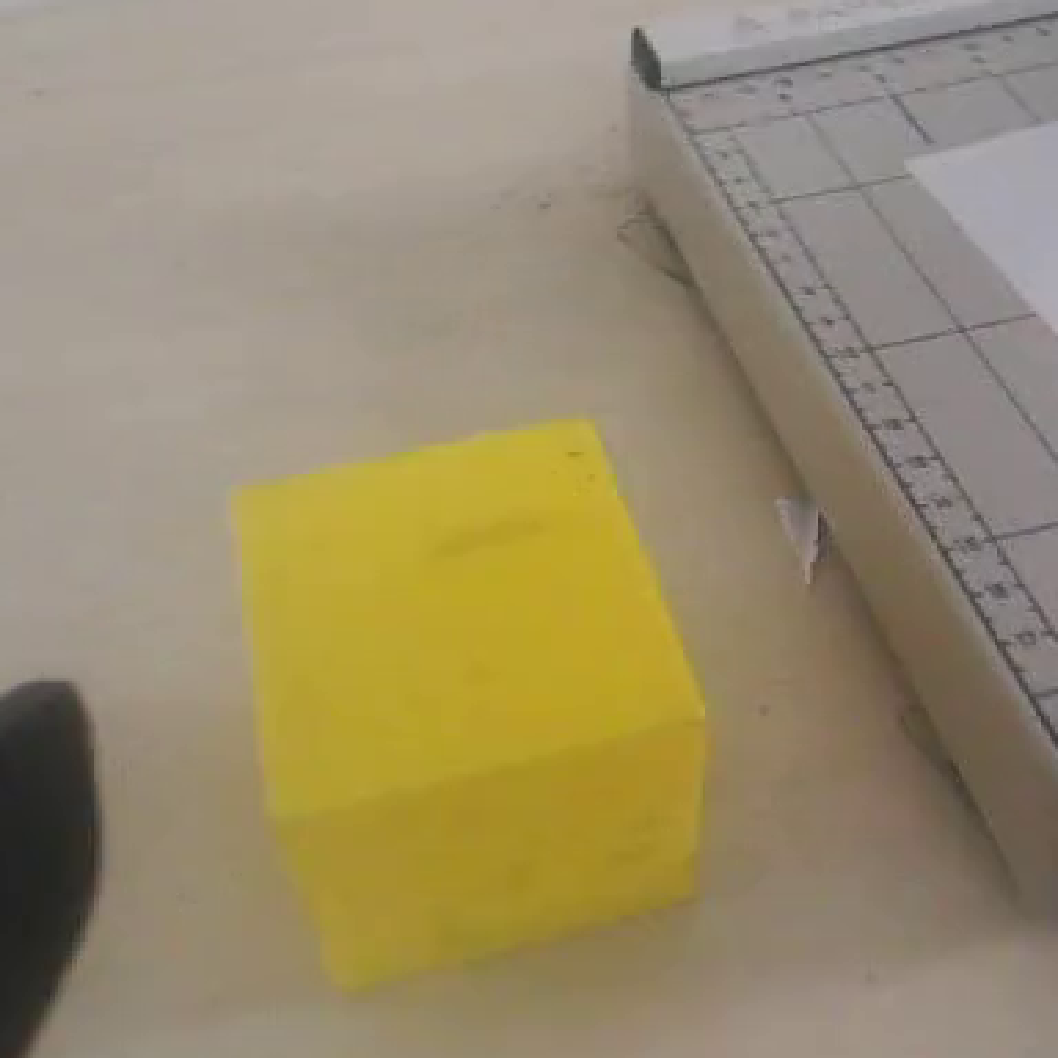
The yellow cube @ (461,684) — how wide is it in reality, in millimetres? 60 millimeters
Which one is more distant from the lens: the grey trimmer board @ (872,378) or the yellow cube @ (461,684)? the grey trimmer board
